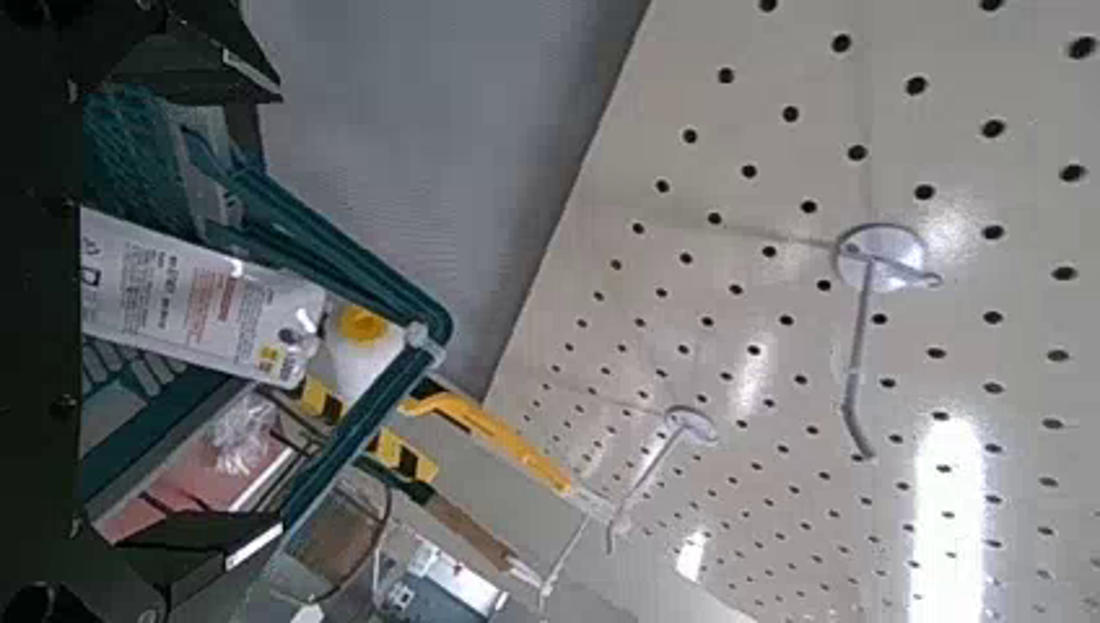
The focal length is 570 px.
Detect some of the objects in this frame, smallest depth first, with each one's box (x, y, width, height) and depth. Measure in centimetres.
metal pegboard hook: [835, 223, 107, 236]; 23.2 cm
white perforated pegboard: [488, 0, 612, 620]; 28.7 cm
yellow handled tool: [400, 379, 173, 117]; 32.6 cm
metal pegboard hook: [604, 405, 115, 151]; 36.8 cm
clear plastic bag: [210, 395, 68, 80]; 229.2 cm

